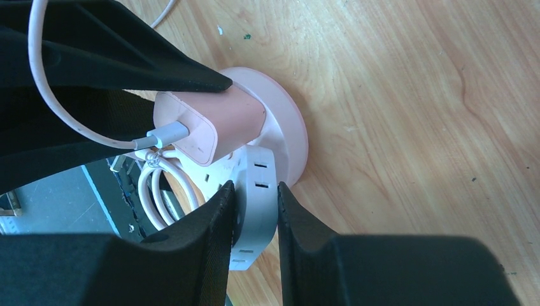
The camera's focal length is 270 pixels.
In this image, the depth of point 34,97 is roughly 12.4 centimeters.
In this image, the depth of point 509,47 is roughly 13.0 centimeters.
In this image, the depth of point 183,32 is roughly 22.5 centimeters.
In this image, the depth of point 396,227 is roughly 17.6 centimeters.
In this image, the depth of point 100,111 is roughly 14.5 centimeters.
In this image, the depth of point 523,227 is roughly 14.4 centimeters.
